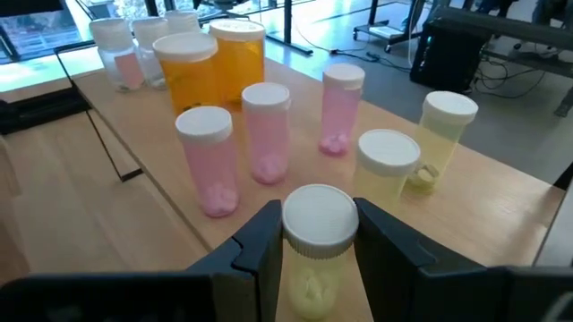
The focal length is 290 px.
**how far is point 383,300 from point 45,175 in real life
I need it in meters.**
Roughly 0.488 metres.

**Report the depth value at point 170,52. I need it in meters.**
Roughly 0.193 metres.

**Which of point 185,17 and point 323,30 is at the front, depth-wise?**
Point 185,17.

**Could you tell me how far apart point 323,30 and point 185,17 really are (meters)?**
Roughly 3.606 metres.

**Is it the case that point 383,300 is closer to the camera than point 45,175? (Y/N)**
Y.

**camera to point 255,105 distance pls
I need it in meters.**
Roughly 0.151 metres.

